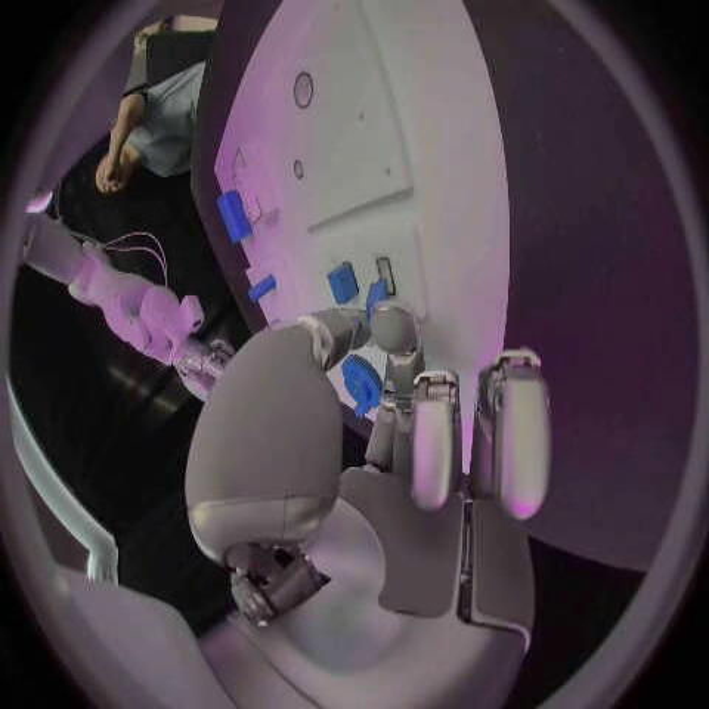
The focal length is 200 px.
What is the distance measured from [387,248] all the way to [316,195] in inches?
2.65

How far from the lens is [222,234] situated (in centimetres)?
35.2

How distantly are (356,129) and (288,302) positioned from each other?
0.205 m

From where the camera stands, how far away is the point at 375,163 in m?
0.095

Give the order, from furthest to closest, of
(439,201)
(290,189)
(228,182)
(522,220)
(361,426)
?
(361,426), (228,182), (290,189), (439,201), (522,220)

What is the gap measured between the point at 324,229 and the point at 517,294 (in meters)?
0.148

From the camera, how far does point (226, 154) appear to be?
190mm

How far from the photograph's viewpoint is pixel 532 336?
3.59 inches

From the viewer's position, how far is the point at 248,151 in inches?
5.68

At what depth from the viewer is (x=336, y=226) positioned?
14.8 cm

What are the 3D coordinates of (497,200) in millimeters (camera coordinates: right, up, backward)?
(68, 60, -72)

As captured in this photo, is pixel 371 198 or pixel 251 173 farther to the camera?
pixel 251 173

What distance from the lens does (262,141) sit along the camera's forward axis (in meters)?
0.141

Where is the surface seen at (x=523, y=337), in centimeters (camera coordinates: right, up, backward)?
(10.0, 0.8, -9.6)

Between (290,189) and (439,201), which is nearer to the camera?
(439,201)

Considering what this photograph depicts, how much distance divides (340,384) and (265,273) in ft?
0.579

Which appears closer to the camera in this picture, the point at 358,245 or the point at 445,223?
the point at 445,223

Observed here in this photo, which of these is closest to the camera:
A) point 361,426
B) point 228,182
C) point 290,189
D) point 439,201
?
point 439,201

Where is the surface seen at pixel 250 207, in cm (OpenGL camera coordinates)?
(-11.9, 13.2, -18.3)

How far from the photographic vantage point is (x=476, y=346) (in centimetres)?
12.1

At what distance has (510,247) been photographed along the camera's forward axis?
0.079 meters

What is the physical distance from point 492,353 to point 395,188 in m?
0.102

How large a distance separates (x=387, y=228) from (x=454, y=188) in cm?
4.7
